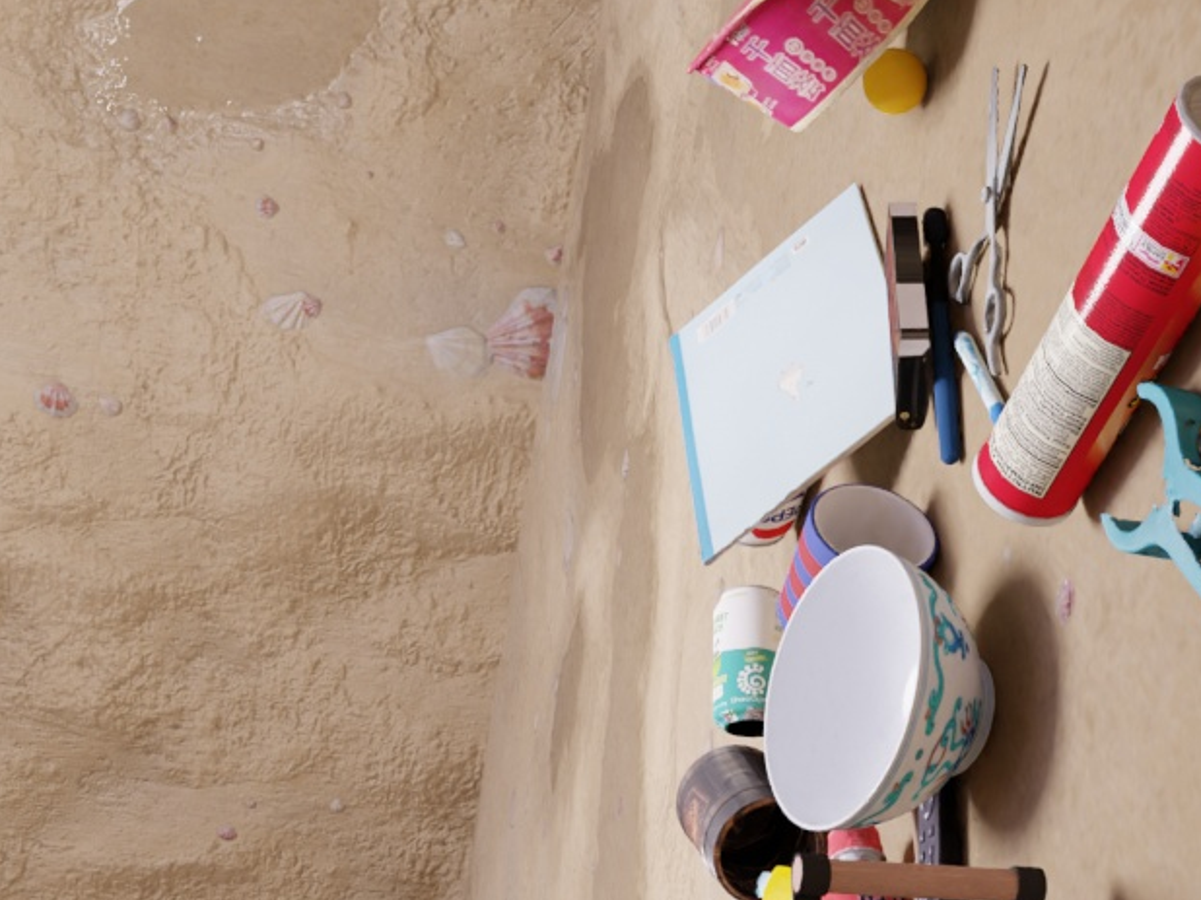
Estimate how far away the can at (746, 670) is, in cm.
127.8
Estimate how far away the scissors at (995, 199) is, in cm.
94.7
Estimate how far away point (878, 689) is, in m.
0.865
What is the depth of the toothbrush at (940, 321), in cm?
101.2
